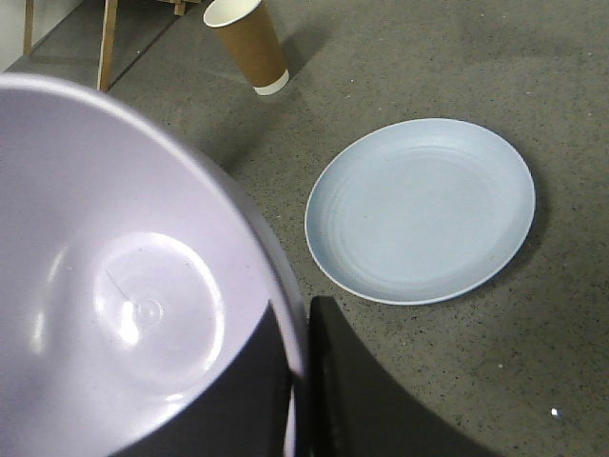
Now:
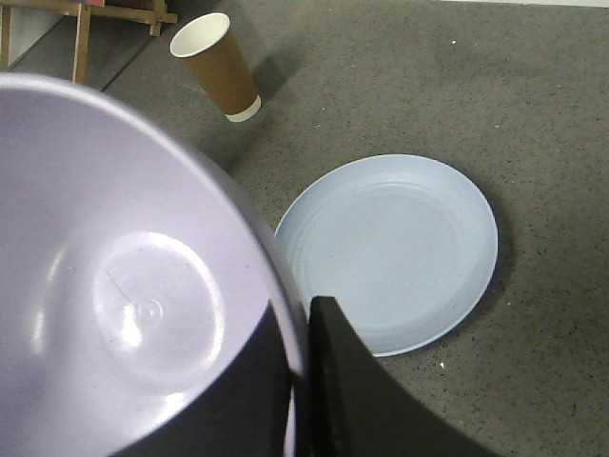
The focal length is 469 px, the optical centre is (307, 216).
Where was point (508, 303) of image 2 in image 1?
[544, 255]
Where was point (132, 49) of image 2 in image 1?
[156, 28]
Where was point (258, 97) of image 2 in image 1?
[286, 71]
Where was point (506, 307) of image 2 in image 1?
[542, 259]
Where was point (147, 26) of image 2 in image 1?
[172, 5]
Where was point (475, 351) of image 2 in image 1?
[512, 300]
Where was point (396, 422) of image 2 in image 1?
on the gripper
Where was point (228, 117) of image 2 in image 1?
[257, 90]
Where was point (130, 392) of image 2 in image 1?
moved
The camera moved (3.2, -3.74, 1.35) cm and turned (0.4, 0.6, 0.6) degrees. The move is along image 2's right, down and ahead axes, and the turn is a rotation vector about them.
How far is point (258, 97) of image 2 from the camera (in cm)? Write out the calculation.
Same point in image 1: (286, 71)
Lens distortion: small
Corrected for the turn = (286, 71) rotated by (-0.4, -0.6, -0.6) degrees = (280, 75)
Parallax in x = 280 - 258 = 22 px
Pixels from centre = 280 - 307 = -27 px
Depth = (focal length * move right - pixels from centre * move ahead) / parallax = (469 * 3.2 - (-27) * 1.35) / 22 = (1500.8 - (-36.45)) / 22 = 1537.25 / 22 = 69.9 cm
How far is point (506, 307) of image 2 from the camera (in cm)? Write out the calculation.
Same point in image 1: (542, 259)
Lens distortion: small
Corrected for the turn = (542, 259) rotated by (-0.4, -0.6, -0.6) degrees = (536, 260)
Parallax in y = 260 - 307 = -47 px
Pixels from centre = 260 - 216 = 44 px
Depth = (focal length * move down - pixels from centre * move ahead) / parallax = (469 * (-3.74) - 44 * 1.35) / (-47) = (-1754.06 - 59.4) / (-47) = -1813.46 / (-47) = 38.6 cm
